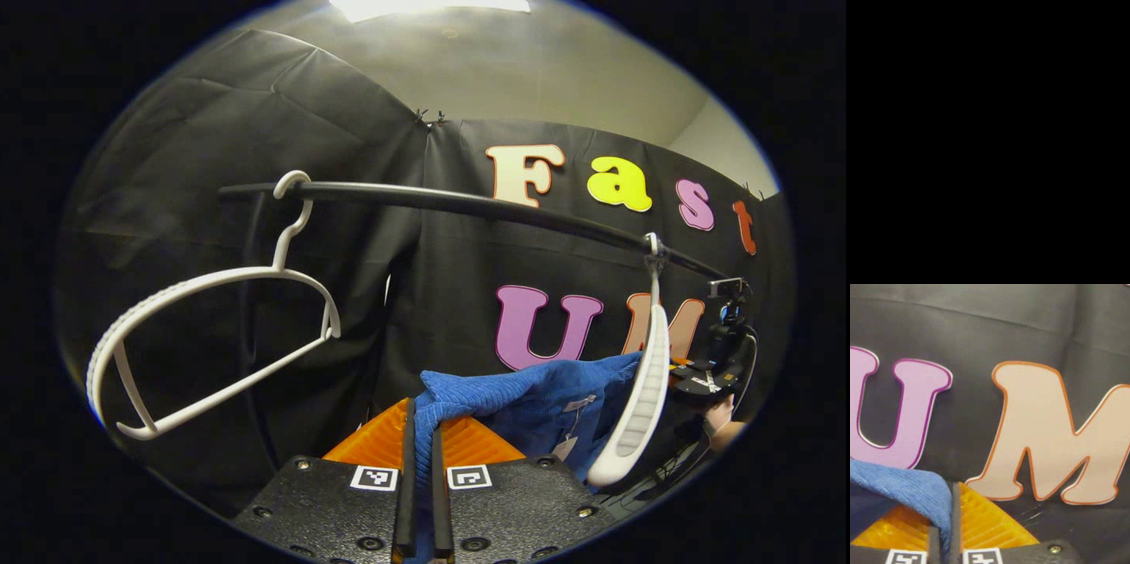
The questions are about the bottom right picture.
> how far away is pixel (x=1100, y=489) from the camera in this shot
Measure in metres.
0.453 m.
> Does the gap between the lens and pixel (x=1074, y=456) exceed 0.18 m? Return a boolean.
True
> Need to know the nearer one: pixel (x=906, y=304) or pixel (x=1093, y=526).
Pixel (x=906, y=304).
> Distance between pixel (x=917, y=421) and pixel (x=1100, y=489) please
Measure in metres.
0.415 m.
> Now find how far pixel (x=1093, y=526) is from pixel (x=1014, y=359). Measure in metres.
0.464 m.
